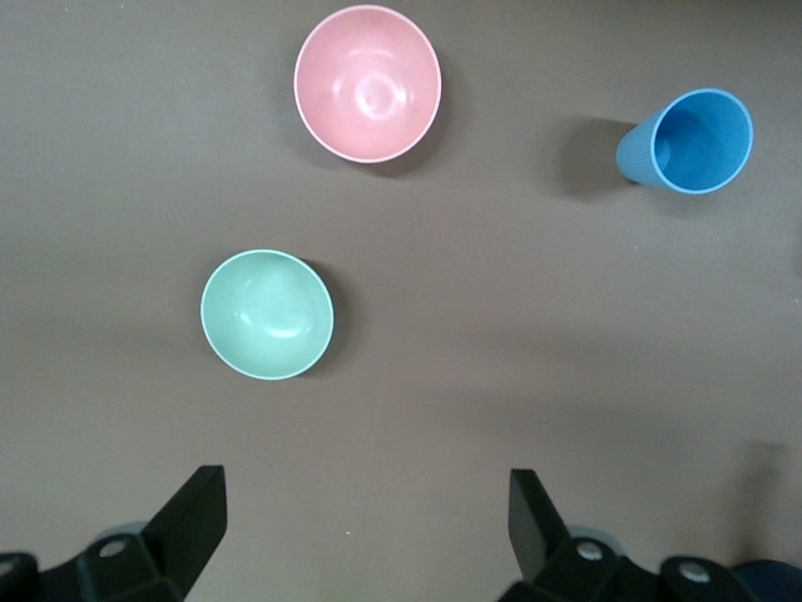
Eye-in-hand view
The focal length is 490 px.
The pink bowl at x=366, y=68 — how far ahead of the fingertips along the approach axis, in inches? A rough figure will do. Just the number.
13
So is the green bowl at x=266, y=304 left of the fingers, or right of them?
left
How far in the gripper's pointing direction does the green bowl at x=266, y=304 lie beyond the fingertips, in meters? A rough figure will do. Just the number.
0.37
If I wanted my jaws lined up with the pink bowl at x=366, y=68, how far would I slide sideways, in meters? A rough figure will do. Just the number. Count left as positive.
0.02
